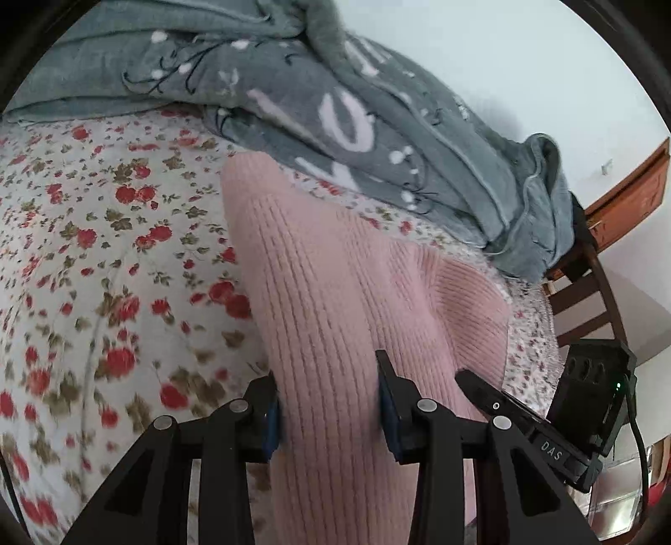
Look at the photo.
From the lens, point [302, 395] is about eighty-six millimetres away.
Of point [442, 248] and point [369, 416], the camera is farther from point [442, 248].
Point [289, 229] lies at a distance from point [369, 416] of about eighty-three millimetres.
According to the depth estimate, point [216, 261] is one hundred ninety-eight millimetres from the camera.
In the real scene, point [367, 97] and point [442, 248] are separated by two hundred eighty-one millimetres, point to point.
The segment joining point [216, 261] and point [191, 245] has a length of twenty-seven millimetres.
